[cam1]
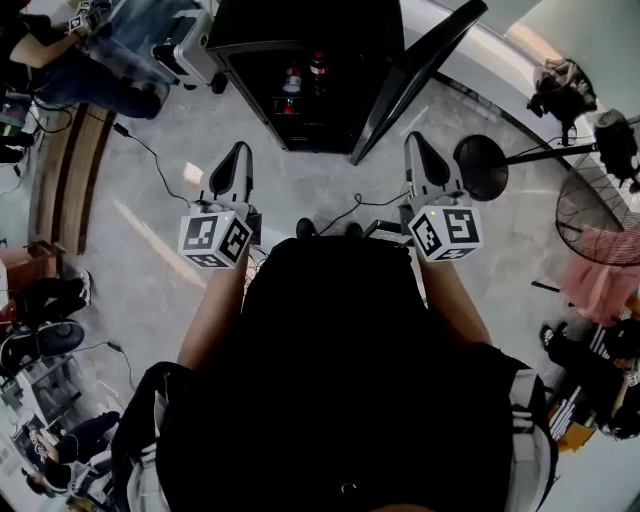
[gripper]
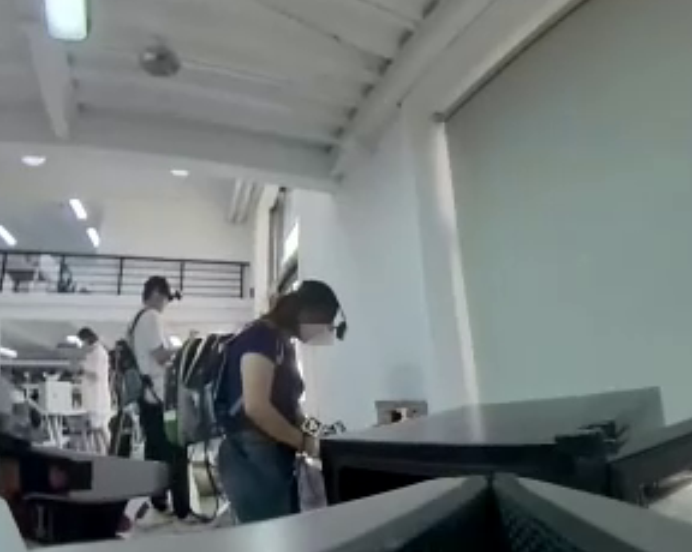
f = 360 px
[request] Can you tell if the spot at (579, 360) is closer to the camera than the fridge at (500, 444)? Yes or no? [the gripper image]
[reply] no
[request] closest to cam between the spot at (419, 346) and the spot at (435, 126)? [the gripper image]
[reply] the spot at (419, 346)
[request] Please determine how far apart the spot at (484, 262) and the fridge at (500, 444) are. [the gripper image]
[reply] about 145 centimetres
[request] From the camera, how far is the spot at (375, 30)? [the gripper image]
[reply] about 186 centimetres
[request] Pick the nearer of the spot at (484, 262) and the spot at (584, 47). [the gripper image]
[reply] the spot at (584, 47)
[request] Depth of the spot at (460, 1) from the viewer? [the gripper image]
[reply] about 147 centimetres
